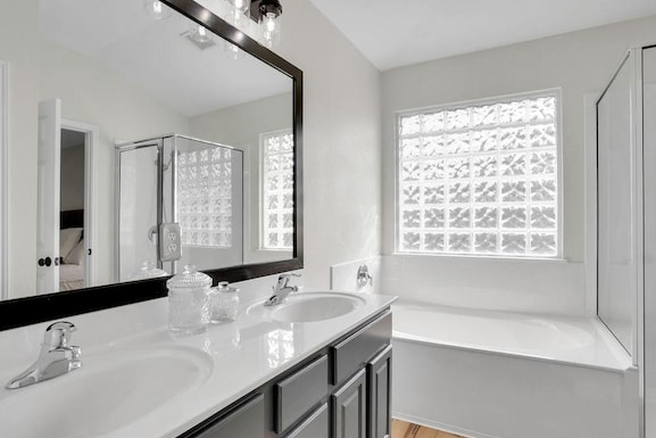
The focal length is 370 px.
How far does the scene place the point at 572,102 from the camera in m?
2.61

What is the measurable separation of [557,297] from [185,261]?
8.35 ft

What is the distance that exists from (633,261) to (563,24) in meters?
1.67

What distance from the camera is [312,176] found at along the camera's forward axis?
2137mm

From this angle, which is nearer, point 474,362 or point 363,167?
point 474,362

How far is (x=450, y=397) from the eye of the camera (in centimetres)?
207

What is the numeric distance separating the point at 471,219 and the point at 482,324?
0.81 metres

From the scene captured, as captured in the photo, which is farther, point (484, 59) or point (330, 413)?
point (484, 59)

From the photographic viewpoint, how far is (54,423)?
76 cm

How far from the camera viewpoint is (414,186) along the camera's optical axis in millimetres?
3176

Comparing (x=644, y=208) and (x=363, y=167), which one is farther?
(x=363, y=167)

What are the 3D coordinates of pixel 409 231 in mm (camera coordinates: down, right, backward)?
(108, 705, -3182)

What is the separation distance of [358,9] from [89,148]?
6.01ft

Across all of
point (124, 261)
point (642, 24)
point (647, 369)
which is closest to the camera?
point (124, 261)

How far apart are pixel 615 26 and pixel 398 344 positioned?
8.36 feet

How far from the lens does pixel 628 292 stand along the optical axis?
1.89 meters

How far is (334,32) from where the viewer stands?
7.96 feet

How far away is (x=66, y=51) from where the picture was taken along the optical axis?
3.33 feet

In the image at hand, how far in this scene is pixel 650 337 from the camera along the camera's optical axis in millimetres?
1705

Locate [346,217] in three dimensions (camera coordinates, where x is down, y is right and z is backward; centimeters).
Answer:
(-1, 13, -256)

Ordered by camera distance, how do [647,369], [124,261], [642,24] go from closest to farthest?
[124,261]
[647,369]
[642,24]

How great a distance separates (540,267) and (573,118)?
1.08 m

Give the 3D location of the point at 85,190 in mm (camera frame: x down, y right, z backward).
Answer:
(-80, -685, -1044)
